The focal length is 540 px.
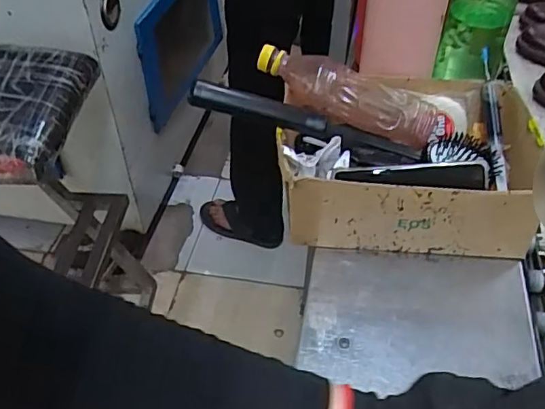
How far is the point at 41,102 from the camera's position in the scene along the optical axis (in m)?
0.87

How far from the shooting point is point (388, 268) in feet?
1.95

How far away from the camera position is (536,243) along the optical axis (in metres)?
0.63

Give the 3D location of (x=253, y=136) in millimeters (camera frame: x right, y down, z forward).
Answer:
(-44, -160, 1276)

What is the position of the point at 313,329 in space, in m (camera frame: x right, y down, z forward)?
(0.042, 0.126, 0.547)

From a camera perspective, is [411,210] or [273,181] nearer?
[411,210]

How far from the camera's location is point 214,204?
1.59 metres

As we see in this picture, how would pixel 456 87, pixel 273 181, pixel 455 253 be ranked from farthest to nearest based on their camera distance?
pixel 273 181 > pixel 456 87 > pixel 455 253

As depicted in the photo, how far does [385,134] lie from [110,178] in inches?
32.73

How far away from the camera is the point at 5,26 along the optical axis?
1103 mm

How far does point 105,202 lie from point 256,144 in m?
0.37

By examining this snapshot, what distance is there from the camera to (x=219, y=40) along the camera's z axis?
1.73 m

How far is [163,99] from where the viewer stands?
141.8 centimetres

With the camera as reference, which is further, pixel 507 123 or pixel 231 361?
pixel 507 123

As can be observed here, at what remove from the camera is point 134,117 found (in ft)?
4.64

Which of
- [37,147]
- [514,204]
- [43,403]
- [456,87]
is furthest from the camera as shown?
[37,147]

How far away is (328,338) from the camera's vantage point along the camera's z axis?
1.757ft

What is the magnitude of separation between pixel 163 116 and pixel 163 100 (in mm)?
44

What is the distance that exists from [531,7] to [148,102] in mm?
895

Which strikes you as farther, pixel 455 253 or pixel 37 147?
pixel 37 147

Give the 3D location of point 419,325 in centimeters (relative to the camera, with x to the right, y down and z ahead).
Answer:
(15.1, 12.4, 54.9)

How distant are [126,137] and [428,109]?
0.99m

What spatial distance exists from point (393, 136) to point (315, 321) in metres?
0.23
